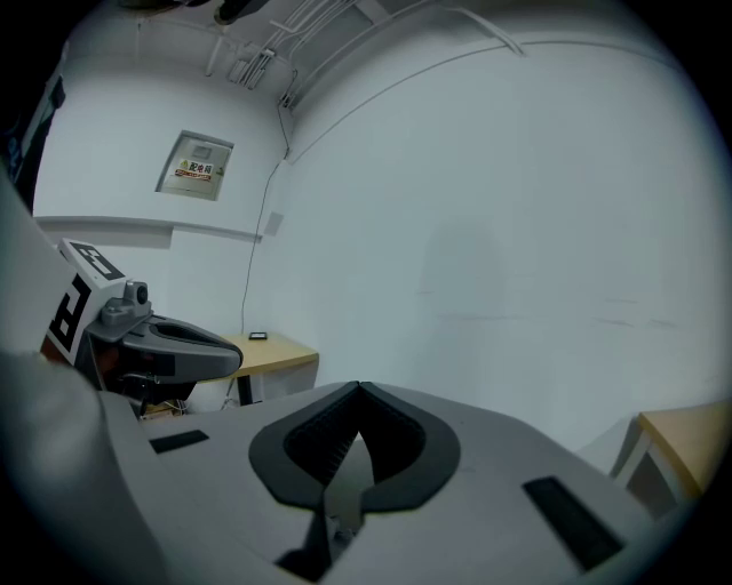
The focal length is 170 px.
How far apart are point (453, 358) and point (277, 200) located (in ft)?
4.866

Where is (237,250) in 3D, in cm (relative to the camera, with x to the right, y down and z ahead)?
(-94.6, -32.7, 109.9)

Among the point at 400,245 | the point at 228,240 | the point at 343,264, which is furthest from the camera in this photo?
the point at 228,240

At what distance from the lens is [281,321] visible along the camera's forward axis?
1.120 m

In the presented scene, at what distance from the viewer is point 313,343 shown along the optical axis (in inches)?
35.30

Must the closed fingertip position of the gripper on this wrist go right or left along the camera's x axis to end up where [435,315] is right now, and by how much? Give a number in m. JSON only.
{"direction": "right", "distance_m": 0.223}

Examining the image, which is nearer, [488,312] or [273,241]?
[488,312]

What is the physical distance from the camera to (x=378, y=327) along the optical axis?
63.9 cm

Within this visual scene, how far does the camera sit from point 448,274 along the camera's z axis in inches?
18.76

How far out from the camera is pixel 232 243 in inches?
42.15

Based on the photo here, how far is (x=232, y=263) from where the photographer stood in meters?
1.081

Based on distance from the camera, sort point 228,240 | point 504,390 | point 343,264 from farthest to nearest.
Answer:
point 228,240 > point 343,264 > point 504,390

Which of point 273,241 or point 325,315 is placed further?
point 273,241

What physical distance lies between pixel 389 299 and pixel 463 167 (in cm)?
50.9

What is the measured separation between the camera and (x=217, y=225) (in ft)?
3.140

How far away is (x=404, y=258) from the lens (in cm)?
57.1

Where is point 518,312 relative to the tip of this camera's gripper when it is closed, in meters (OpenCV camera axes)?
(0.400, -0.007, 0.246)

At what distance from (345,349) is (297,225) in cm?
81.4

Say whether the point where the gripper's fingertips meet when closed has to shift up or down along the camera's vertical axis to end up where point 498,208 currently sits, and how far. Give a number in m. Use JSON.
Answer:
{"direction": "up", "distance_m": 0.291}

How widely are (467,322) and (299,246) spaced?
0.960 metres

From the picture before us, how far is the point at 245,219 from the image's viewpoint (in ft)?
3.572

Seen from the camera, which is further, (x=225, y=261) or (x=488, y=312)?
(x=225, y=261)

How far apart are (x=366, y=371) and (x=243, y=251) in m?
1.215

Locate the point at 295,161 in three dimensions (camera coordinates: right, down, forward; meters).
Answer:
(-0.555, -1.078, 1.141)

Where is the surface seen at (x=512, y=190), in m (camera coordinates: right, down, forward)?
(0.409, -0.288, 0.344)

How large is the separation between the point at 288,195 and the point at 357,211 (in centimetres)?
80.8

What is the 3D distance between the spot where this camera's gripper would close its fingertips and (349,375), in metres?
0.695
